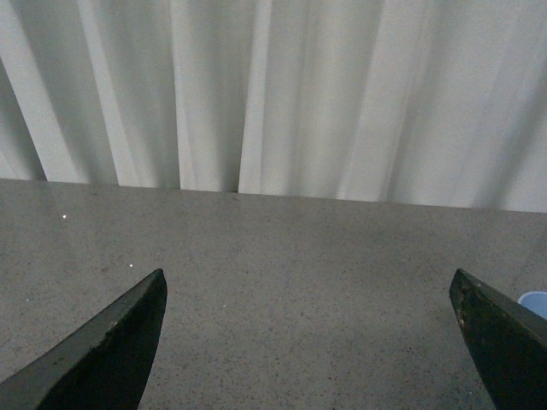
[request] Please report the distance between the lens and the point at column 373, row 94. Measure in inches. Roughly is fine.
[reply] 22 in
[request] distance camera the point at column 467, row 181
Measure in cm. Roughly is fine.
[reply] 65 cm
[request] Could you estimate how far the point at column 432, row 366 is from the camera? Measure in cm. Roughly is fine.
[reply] 37 cm
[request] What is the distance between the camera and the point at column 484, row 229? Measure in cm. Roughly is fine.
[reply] 61 cm
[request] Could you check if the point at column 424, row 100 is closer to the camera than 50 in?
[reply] Yes
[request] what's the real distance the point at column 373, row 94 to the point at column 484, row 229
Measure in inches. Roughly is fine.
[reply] 13 in
